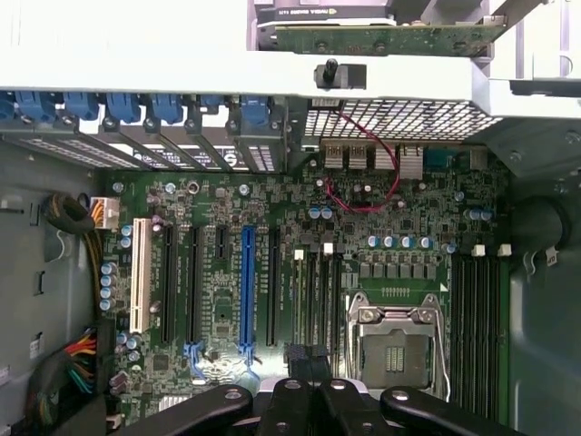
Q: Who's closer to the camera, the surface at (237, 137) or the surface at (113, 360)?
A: surface at (237, 137)
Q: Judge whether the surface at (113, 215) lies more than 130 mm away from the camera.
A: yes
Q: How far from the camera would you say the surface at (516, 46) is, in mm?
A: 306
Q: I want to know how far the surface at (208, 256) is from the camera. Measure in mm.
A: 285
